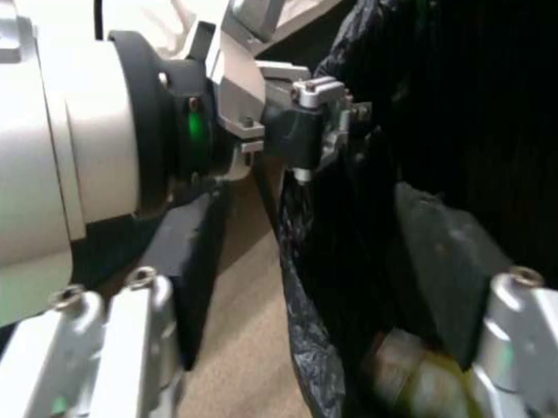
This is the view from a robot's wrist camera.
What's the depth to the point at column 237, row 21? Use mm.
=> Roughly 199 mm.
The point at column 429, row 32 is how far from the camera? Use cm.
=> Approximately 26.9 cm.
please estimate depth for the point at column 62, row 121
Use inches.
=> It's roughly 6.1 in from the lens.
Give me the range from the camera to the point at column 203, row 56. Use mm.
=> Its depth is about 208 mm.
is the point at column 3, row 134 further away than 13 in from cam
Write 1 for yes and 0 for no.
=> 0
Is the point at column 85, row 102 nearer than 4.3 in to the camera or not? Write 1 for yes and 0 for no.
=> 0
